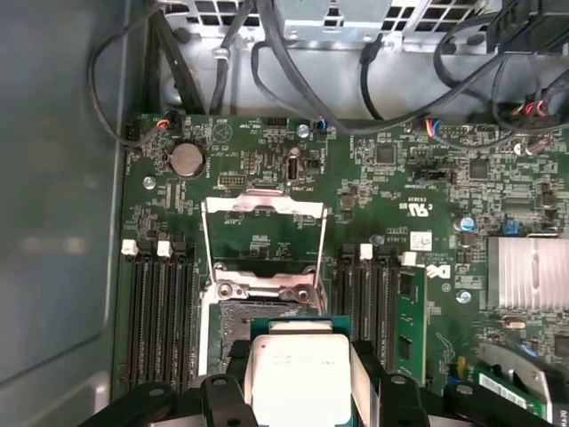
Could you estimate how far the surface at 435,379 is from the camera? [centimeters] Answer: 20.9 centimeters
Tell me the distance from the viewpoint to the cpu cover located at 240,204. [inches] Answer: 8.5 inches
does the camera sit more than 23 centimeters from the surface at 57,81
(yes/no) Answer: No
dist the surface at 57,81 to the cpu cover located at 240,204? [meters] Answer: 0.110 meters
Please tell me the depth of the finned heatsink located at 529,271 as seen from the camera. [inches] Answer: 8.0 inches
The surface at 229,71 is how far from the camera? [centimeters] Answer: 23.9 centimeters
